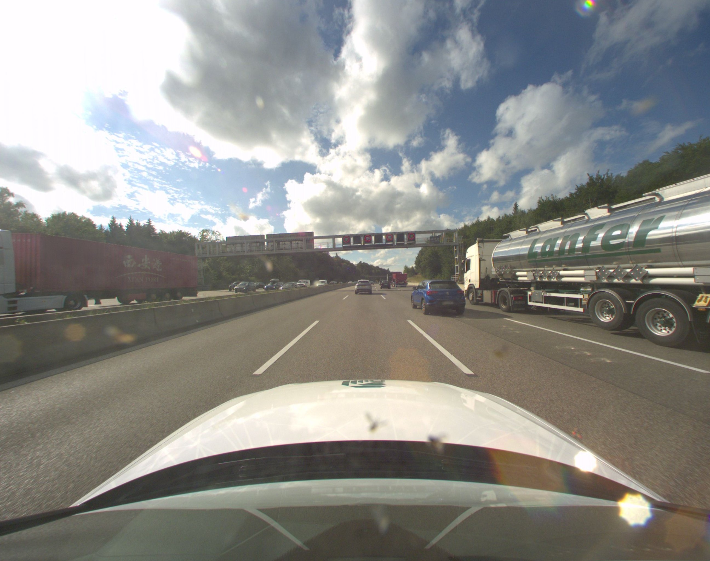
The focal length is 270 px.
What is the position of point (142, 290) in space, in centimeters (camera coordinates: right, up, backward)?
(-1599, -82, -1956)

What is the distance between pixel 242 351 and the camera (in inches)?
230

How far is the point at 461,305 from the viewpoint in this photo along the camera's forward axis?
998 centimetres

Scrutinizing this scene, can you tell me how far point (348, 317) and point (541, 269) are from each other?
310 inches

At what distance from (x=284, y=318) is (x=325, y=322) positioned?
2118mm

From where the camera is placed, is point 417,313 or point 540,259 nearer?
point 540,259

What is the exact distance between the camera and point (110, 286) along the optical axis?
55.1ft

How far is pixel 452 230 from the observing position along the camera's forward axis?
46.7 meters

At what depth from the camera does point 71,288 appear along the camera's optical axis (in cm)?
1458

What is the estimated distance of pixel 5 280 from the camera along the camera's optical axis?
38.7 feet

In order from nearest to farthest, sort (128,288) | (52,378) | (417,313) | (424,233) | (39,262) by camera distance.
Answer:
(52,378) < (417,313) < (39,262) < (128,288) < (424,233)

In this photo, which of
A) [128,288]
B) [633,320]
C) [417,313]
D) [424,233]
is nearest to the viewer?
[633,320]

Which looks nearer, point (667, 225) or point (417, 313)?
point (667, 225)

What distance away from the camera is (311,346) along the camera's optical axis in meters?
6.23

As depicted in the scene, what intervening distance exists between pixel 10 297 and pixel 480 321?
20.3m

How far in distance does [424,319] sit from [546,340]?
4291 mm

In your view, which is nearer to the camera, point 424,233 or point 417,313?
point 417,313

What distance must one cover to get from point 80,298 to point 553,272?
23.6 meters

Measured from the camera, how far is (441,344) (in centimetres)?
620

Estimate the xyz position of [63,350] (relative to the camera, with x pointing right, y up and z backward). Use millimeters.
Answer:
(-5979, -1420, -5360)

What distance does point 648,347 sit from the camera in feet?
18.7

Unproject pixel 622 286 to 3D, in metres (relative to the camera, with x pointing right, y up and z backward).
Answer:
(7.11, -0.20, -7.21)

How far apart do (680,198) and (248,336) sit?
10913 millimetres
